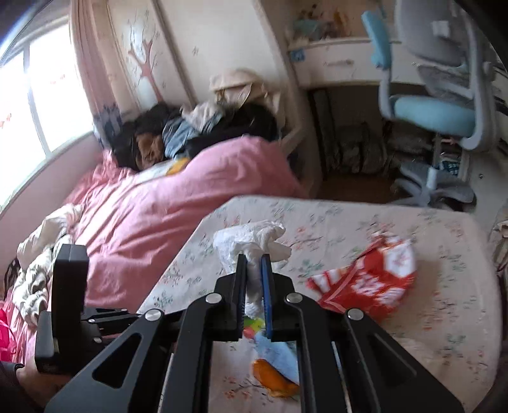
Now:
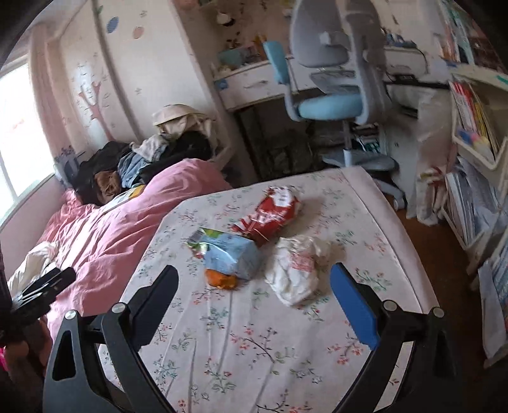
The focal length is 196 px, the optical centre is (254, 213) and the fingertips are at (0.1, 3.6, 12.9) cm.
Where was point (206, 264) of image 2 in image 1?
[257, 349]
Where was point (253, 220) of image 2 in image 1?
[344, 282]
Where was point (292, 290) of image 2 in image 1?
out of view
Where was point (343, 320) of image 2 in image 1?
out of view
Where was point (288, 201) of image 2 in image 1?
[407, 269]
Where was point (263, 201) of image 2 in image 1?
[368, 253]
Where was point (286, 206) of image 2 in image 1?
[403, 276]
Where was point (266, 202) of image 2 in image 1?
[372, 257]
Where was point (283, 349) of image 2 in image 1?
out of view
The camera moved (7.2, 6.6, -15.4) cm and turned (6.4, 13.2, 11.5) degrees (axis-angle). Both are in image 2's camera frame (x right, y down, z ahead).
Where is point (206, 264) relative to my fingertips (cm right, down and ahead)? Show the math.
Match in image 1: (257, 349)
Lens distortion: too large to triangulate
Estimated depth ~ 29.3 cm
Right of the camera ~ -7.6 cm
Down from the camera ~ 8.0 cm
Offset = (right, down, depth) - fingertips = (-7.6, 8.0, 29.3) - (0.1, 3.6, 12.9) = (-7.7, 4.4, 16.4) cm
Between the fingers? no
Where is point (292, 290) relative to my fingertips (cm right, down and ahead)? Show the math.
Match in image 1: out of view, so can't triangulate
Estimated depth ~ 21.5 cm
Right of the camera ~ 4.5 cm
Down from the camera ~ 9.1 cm
Offset = (right, down, depth) - fingertips = (4.5, 9.1, 21.5) - (0.1, 3.6, 12.9) = (4.4, 5.5, 8.6) cm
Between the fingers? no
